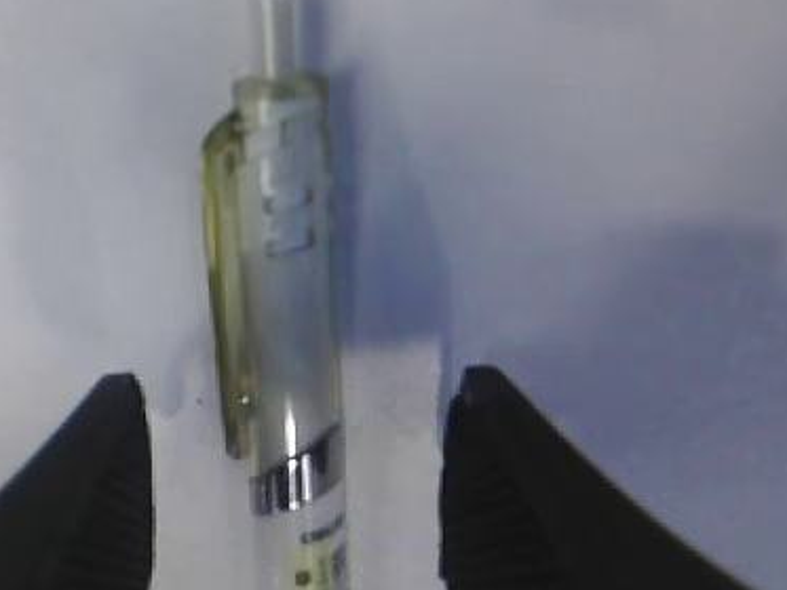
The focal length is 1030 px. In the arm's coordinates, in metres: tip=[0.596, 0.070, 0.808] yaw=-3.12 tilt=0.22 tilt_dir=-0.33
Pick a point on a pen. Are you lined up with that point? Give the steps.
Pen: at (292, 416)
Spot straight below the gripper: (290, 395)
Offset right in the picture: about 0.000 m
Offset up in the picture: about -0.002 m
Picture right, in the arm's axes = (cos(yaw), sin(yaw)) = (cos(-3.12), sin(-3.12)) = (-1.000, -0.022)
Picture up, in the arm's axes = (-sin(yaw), cos(yaw)) = (0.022, -1.000)
Move = offset right * picture right + offset up * picture up = 0.000 * (-1.000, -0.022) + (-0.002) * (0.022, -1.000) = (0.000, 0.002) m
Goal = tip + move = (0.596, 0.070) + (0.000, 0.002) = (0.596, 0.072) m
Length of the move = sqrt(0.000^2 + 0.002^2) = 0.002 m
Lined up (within 0.02 m)? 0.002 < 0.02, so yes
